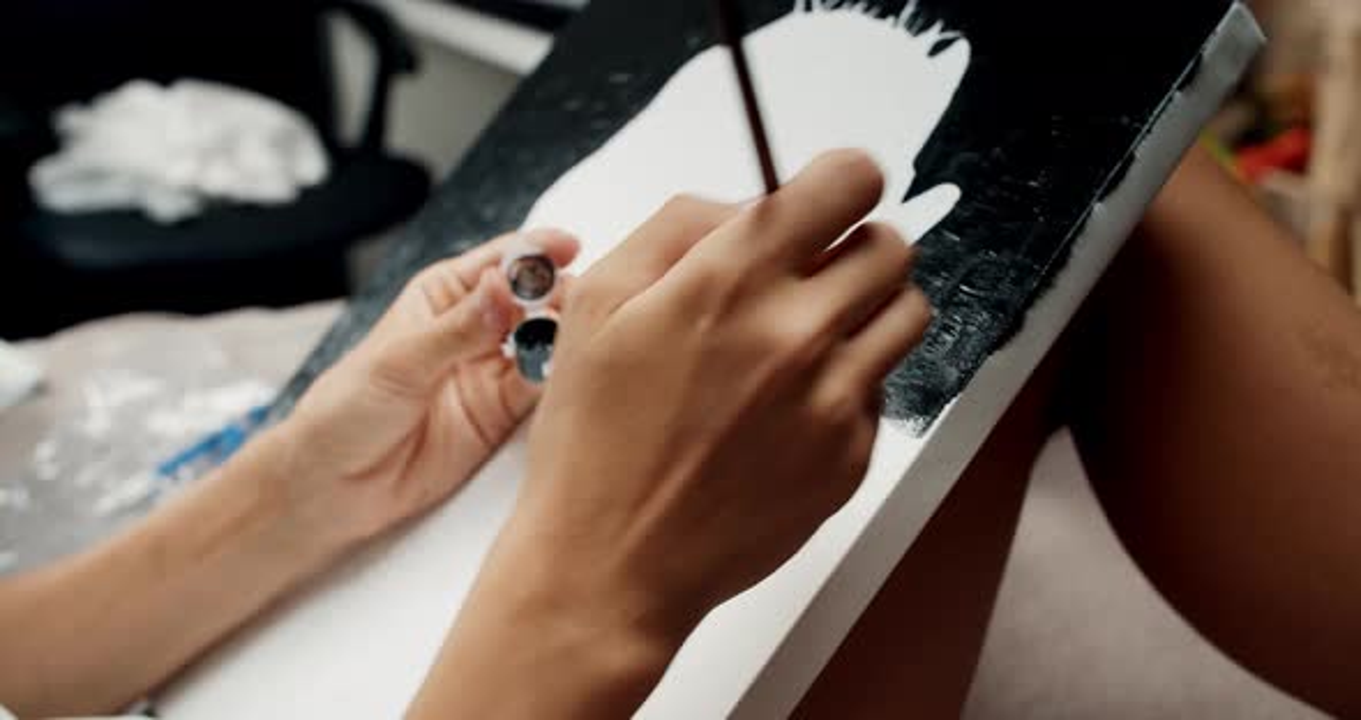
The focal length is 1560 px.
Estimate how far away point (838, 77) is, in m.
0.654
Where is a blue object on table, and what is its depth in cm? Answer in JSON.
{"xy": [211, 448], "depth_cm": 86.3}
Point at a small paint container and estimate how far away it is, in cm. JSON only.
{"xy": [536, 305], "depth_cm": 65.7}
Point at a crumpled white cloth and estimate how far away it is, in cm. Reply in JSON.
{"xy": [178, 151], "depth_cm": 143.4}
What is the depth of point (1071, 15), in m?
0.598
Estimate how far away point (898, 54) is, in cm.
64.0
